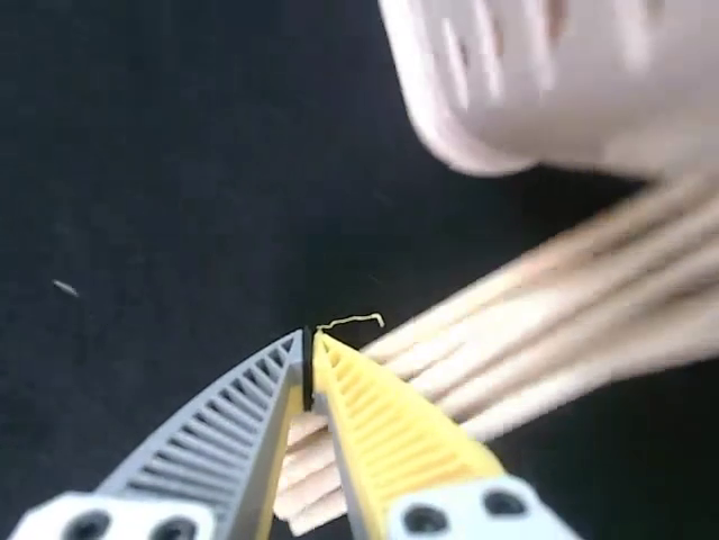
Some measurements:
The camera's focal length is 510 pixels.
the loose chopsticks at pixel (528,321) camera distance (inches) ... 5
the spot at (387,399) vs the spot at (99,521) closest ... spot at (99,521)
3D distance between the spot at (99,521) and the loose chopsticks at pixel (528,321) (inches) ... 4
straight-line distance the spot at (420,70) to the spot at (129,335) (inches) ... 4
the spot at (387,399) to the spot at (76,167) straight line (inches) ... 3
